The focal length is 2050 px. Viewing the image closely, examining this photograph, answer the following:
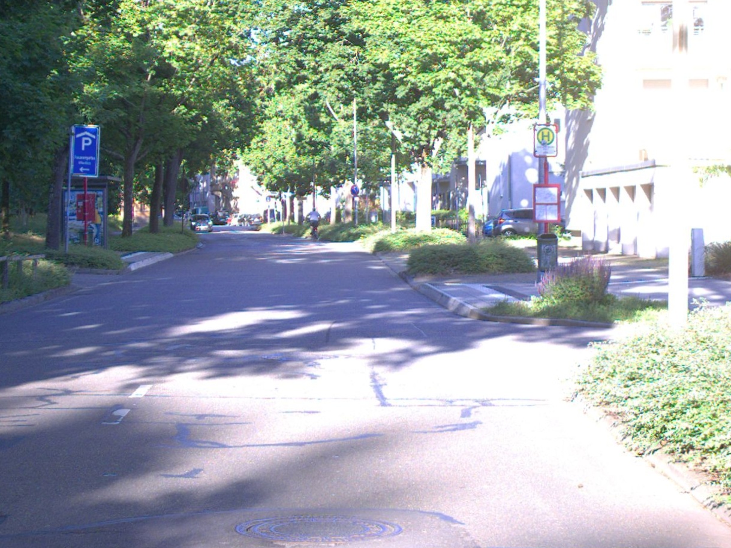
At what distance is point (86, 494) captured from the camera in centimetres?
1098

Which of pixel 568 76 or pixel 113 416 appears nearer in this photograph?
pixel 113 416

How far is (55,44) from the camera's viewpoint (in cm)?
4073

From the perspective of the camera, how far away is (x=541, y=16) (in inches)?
1780

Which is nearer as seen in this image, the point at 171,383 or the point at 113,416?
the point at 113,416

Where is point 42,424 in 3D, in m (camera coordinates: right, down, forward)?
(-2.30, 1.06, 14.59)

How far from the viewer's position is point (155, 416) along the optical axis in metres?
15.2

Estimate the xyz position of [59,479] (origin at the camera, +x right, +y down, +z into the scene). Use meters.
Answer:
(-1.73, 1.15, 11.60)

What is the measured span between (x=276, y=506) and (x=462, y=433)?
12.0 ft

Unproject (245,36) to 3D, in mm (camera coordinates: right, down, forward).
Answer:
(-4282, -8414, 73171)

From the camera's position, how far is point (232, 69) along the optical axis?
75.7m

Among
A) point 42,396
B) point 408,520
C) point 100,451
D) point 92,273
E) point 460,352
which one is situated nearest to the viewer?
point 408,520

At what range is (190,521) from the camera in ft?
32.8

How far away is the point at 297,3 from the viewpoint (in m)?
66.2

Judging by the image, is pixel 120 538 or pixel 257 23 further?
pixel 257 23

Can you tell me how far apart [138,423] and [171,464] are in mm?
2363

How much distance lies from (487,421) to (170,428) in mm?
2322

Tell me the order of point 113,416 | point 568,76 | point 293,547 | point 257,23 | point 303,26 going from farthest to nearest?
1. point 257,23
2. point 303,26
3. point 568,76
4. point 113,416
5. point 293,547

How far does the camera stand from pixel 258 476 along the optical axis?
1176cm

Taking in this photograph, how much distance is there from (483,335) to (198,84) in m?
51.9

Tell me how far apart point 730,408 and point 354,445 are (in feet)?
9.44

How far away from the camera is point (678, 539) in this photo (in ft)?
31.5

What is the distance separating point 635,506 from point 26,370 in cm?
1026
